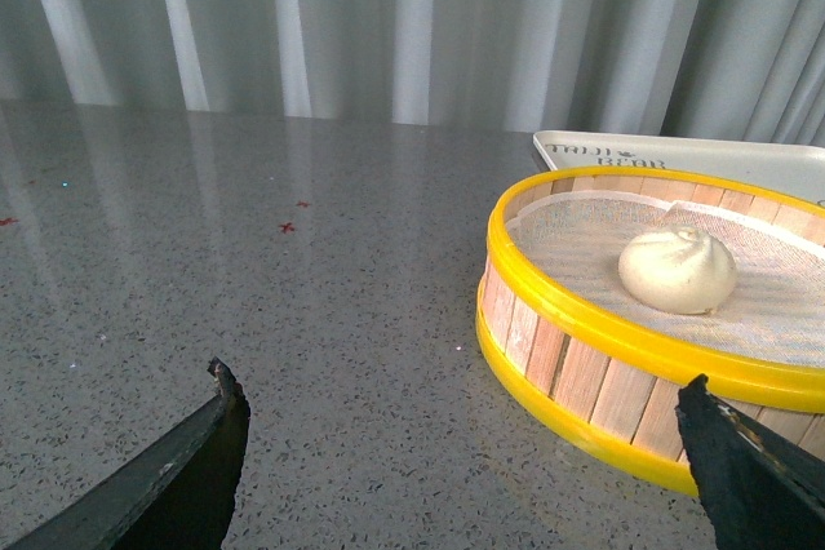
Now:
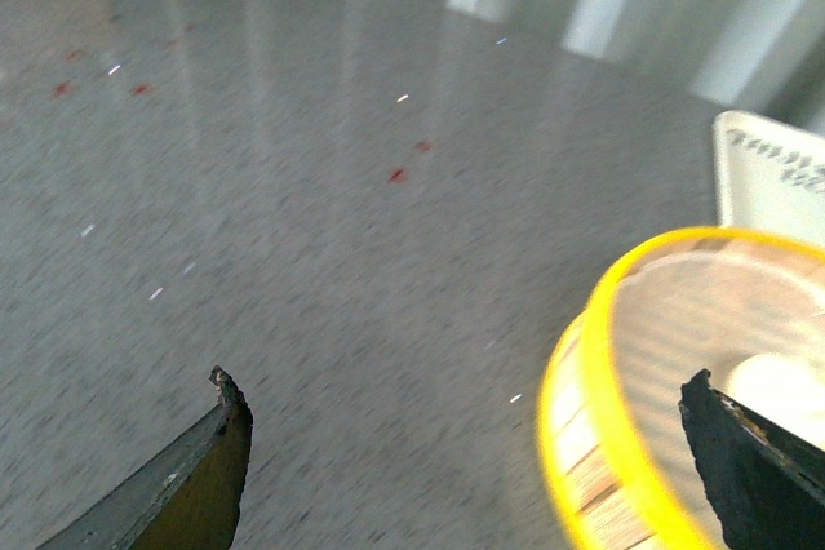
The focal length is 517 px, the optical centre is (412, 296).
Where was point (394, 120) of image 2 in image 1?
[269, 193]
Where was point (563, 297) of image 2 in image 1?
[468, 272]
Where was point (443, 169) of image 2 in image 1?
[327, 215]
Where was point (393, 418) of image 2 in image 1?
[355, 392]
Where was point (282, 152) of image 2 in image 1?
[171, 235]
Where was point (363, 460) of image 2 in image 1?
[339, 430]
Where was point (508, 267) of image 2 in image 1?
[412, 265]
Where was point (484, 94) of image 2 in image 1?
[342, 163]
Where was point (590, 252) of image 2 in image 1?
[476, 239]
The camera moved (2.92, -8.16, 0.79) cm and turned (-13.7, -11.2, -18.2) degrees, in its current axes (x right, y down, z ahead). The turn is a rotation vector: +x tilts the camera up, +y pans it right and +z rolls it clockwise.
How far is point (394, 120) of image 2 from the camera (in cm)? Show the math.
In image 1: (269, 193)
Lens distortion: small
With the camera's turn undone = (269, 193) rotated by (13.7, 11.2, 18.2) degrees = (426, 35)
Parallax in y = 35 − 120 = -85 px
Pixels from centre = 35 − 296 = -261 px
Depth = (focal length × move down − pixels from centre × move ahead) / parallax = (517 × (-8.16) − (-261) × 0.79) / (-85) = (-4218.72 − (-206.19)) / (-85) = -4012.53 / (-85) = 47.2 cm
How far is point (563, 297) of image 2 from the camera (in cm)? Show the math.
In image 1: (468, 272)
Lens distortion: small
With the camera's turn undone = (468, 272) rotated by (13.7, 11.2, 18.2) degrees = (602, 180)
Parallax in y = 180 − 297 = -117 px
Pixels from centre = 180 − 296 = -116 px
Depth = (focal length × move down − pixels from centre × move ahead) / parallax = (517 × (-8.16) − (-116) × 0.79) / (-117) = (-4218.72 − (-91.64)) / (-117) = -4127.08 / (-117) = 35.3 cm
